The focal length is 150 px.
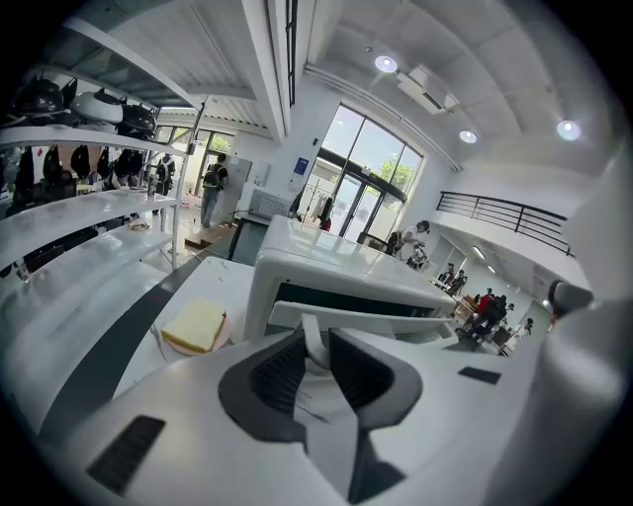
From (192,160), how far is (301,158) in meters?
3.53

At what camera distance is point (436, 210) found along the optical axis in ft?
14.89

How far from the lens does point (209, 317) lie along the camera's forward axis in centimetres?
27.8

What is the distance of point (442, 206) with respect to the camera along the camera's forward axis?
4361 mm

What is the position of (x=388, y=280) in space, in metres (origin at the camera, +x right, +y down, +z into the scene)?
(0.105, 0.036, 0.202)

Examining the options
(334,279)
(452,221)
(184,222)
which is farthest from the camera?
(452,221)

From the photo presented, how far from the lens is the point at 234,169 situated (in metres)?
3.42

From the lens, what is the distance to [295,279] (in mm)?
147

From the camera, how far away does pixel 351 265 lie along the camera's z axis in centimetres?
20.1

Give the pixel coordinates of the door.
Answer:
[368, 317]

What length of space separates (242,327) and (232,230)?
3.62m

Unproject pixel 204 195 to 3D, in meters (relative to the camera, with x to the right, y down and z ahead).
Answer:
(-2.855, -1.541, 3.141)

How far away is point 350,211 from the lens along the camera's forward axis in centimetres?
485.4

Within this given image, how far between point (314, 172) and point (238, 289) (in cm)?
458.2

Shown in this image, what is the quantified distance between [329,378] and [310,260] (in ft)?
0.97

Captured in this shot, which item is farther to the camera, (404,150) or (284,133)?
(404,150)

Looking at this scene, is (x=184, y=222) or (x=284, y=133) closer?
(x=184, y=222)

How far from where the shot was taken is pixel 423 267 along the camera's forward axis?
7.699ft
